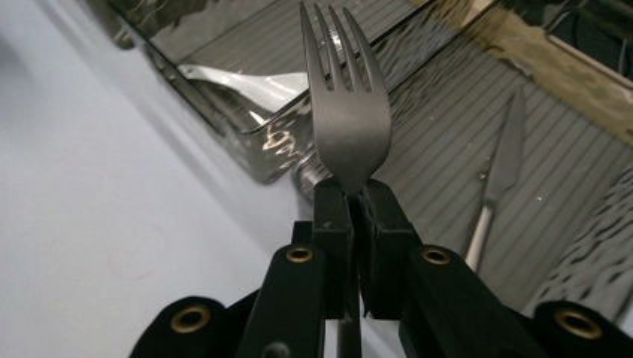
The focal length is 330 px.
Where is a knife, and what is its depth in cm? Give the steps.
Location: (508, 154)
Edges: (489, 178), (512, 184)
Apparent span = √((512 - 489)² + (184 - 178)²) = 24 px
Physical span ≈ 1.8 cm
Depth = focal length · physical span / apparent span = 330 · 1.8 / 24 = 24.8 cm
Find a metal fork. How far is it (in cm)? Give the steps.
Location: (350, 108)
Edges: (310, 100), (386, 91)
Apparent span = √((386 - 310)² + (100 - 91)²) = 77 px
Physical span ≈ 2.6 cm
Depth = focal length · physical span / apparent span = 330 · 2.6 / 77 = 11.1 cm
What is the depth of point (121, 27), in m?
0.277
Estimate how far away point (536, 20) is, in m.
0.268
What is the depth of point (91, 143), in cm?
25.8
